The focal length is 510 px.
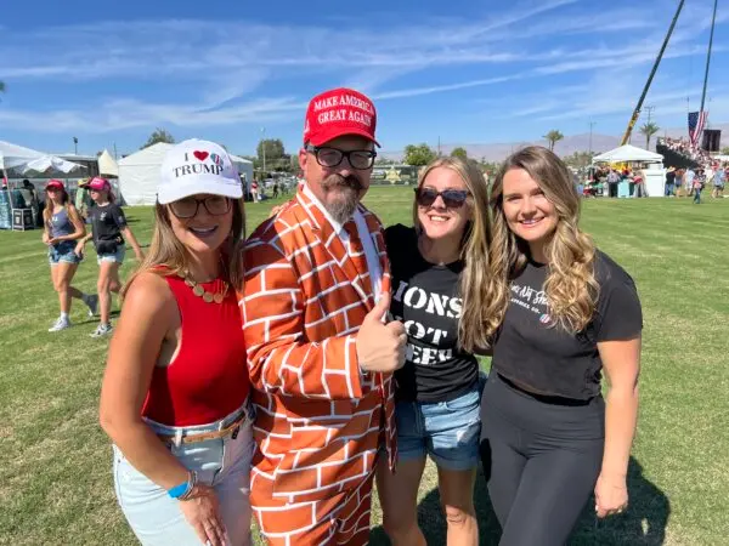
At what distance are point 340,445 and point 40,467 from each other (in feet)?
10.5

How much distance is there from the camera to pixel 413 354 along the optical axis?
2.41m

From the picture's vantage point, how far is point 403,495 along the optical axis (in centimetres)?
250

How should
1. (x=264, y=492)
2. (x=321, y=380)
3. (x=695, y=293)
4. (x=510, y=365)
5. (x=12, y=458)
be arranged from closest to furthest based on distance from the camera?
(x=321, y=380) → (x=264, y=492) → (x=510, y=365) → (x=12, y=458) → (x=695, y=293)

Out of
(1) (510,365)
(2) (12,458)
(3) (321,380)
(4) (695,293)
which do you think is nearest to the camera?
(3) (321,380)

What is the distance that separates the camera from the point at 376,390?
1.96 meters

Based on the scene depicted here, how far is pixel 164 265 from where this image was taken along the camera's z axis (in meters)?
1.68

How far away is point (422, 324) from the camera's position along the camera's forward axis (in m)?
2.35

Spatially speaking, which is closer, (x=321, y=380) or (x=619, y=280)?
(x=321, y=380)

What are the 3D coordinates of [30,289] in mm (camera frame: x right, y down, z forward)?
(-6420, 316, 9727)

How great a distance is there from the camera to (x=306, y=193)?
6.37 feet

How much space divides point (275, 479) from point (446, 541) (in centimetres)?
162

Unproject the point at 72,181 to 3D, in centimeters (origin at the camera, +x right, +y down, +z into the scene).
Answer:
(-1879, -590, 3250)

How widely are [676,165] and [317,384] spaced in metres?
62.9

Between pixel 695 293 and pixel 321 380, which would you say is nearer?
pixel 321 380

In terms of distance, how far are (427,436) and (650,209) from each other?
23.2 metres

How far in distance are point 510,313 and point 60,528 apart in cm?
308

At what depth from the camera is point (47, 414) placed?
15.3 ft

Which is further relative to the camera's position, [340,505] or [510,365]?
[510,365]

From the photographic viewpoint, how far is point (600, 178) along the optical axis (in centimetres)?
3378

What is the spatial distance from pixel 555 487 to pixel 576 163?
2983 inches

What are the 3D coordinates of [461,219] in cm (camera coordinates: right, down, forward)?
(46, -26, 242)

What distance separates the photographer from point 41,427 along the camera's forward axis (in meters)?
4.45
